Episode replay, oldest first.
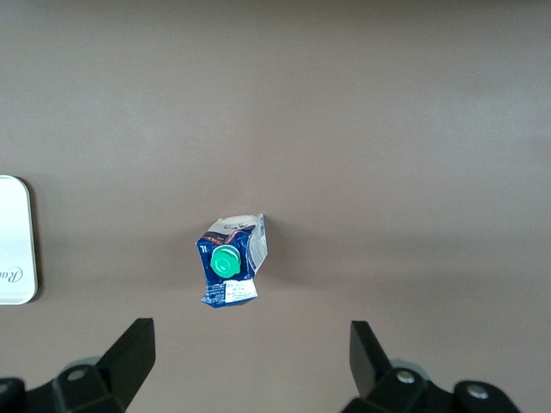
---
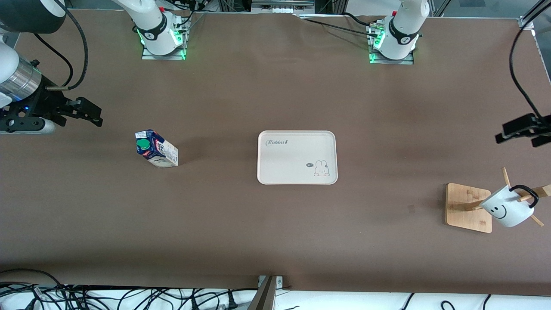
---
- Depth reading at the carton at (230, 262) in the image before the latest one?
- around 36.8cm
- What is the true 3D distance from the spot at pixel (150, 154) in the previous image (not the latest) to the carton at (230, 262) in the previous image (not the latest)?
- around 27.4cm
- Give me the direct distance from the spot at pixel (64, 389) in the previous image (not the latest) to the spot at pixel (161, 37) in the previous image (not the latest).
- around 53.9cm
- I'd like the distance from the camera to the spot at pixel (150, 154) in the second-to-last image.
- around 54.0cm
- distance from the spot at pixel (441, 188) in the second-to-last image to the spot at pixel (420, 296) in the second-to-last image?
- around 18.5cm
